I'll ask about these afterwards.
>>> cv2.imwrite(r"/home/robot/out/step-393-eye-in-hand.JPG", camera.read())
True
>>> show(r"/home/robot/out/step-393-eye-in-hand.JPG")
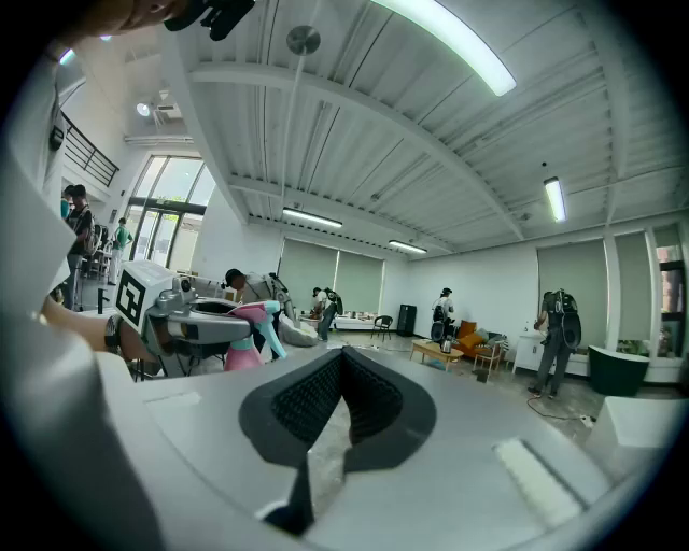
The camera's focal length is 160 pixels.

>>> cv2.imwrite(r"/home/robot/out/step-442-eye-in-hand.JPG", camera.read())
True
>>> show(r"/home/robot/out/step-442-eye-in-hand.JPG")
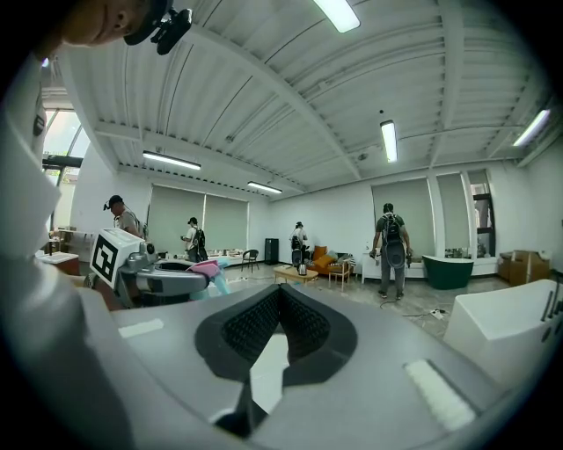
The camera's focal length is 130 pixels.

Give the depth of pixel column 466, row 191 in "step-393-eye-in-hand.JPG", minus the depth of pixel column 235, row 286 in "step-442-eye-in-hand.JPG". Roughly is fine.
-0.9 m
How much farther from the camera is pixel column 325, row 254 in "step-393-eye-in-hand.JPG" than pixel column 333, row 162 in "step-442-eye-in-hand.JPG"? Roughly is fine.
2.2 m
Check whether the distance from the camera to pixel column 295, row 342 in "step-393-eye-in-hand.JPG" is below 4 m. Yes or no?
Yes
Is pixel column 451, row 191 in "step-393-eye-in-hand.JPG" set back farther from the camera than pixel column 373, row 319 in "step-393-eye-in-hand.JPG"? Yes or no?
No
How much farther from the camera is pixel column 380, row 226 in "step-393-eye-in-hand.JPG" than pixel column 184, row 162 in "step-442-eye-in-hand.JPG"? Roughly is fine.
1.2 m
